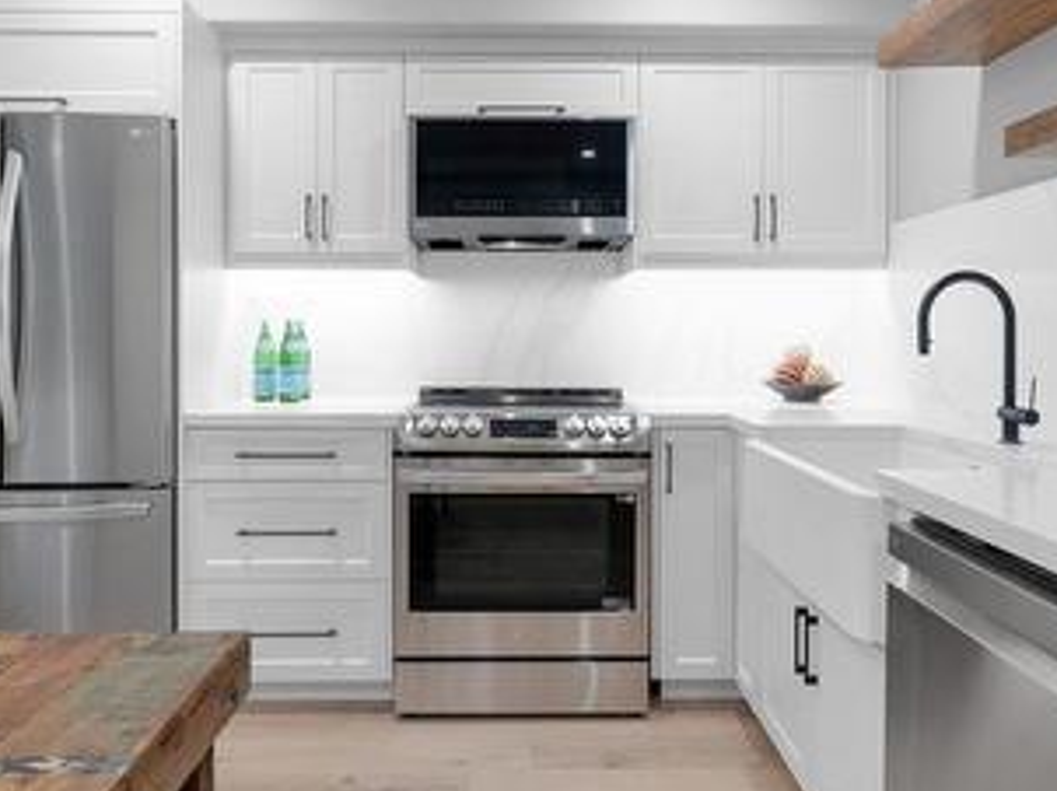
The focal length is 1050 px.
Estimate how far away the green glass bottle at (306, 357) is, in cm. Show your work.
Edges: (305, 323), (306, 401)
Actual span ≈ 27.4 cm
Span in the image = √((306 − 305)² + (401 − 323)²) = 78 px
Distance = focal length × actual span / span in the image = 1050 × 27.4 / 78 = 368.8 cm
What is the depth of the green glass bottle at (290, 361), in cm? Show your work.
Edges: (290, 319), (290, 402)
Actual span ≈ 28.7 cm
Span in the image = 402 − 319 = 83 px
Distance = focal length × actual span / span in the image = 1050 × 28.7 / 83 = 363.1 cm
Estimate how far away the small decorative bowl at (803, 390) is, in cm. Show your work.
Edges: (766, 385), (840, 387)
Actual span ≈ 24.7 cm
Span in the image = √((840 − 766)² + (387 − 385)²) = 74 px
Distance = focal length × actual span / span in the image = 1050 × 24.7 / 74 = 350.5 cm
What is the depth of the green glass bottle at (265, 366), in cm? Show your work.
Edges: (266, 320), (265, 403)
Actual span ≈ 29.0 cm
Span in the image = √((266 − 265)² + (403 − 320)²) = 83 px
Distance = focal length × actual span / span in the image = 1050 × 29.0 / 83 = 366.9 cm
